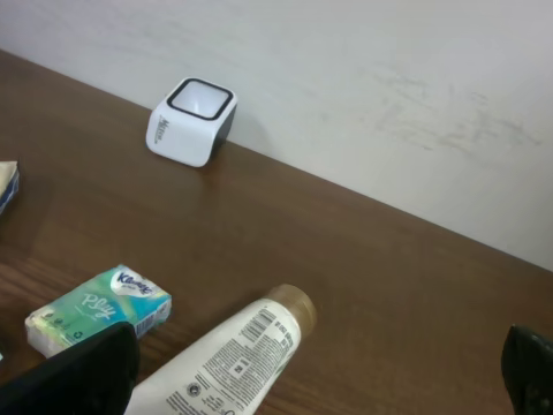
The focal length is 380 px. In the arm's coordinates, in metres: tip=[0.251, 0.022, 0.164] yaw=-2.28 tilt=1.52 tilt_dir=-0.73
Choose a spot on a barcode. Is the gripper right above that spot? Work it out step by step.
Barcode: at (256, 329)
Where the gripper would land: below the image
Gap right in the image ≈ -0.002 m
Gap up in the image ≈ 0.122 m
Image right, in the arm's axes = (cos(yaw), sin(yaw)) = (cos(-2.28), sin(-2.28)) = (-0.651, -0.759)
Image up, in the arm's axes = (-sin(yaw), cos(yaw)) = (0.759, -0.651)
Move = gap right × image right + gap up × image up = -0.002 × (-0.651, -0.759) + 0.122 × (0.759, -0.651) = (0.094, -0.078) m
Goal = tip + move = (0.251, 0.022) + (0.094, -0.078) = (0.345, -0.056) m
Length of the move = √(0.094² + (-0.078)²) = 0.122 m
Lined up (within 0.02 m)? 0.122 ≥ 0.02, so no
